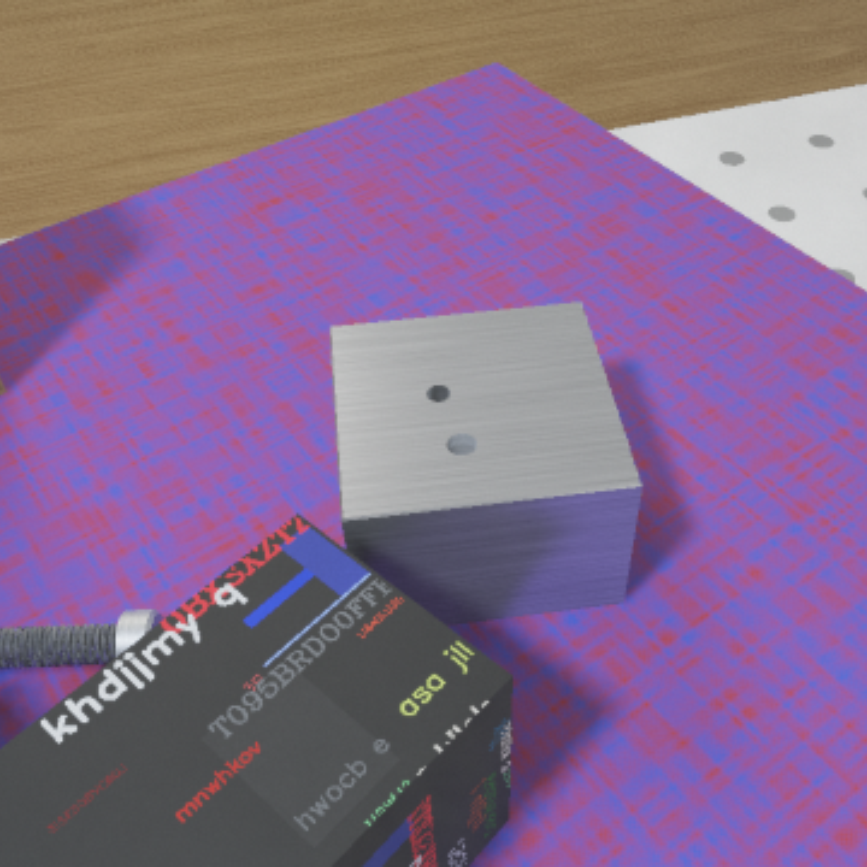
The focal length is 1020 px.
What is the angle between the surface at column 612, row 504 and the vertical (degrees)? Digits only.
0
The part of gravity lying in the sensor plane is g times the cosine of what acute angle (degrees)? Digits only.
46
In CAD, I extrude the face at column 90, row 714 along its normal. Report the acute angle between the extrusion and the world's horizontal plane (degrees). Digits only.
90
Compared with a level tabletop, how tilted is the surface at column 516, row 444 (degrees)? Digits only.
0
